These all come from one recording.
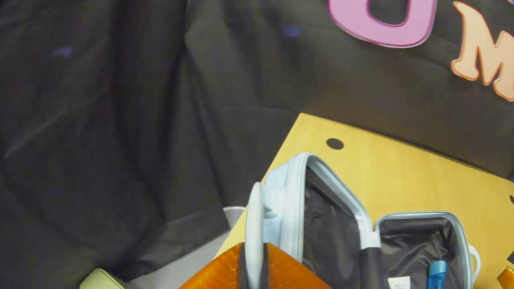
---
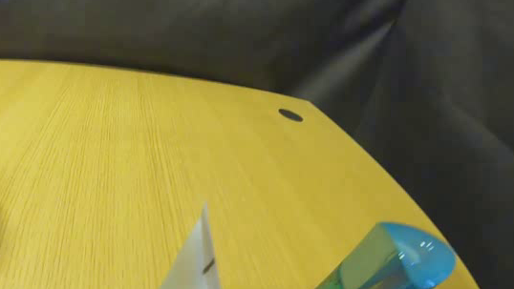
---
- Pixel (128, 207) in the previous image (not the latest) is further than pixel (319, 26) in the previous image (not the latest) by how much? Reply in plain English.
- It's 0.119 m deeper.
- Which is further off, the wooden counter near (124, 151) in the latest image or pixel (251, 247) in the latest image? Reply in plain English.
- The wooden counter near (124, 151) in the latest image.
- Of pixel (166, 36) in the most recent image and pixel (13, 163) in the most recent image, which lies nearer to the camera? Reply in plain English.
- The closer one is pixel (13, 163) in the most recent image.
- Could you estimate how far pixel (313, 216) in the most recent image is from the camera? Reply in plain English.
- It's 0.331 m away.
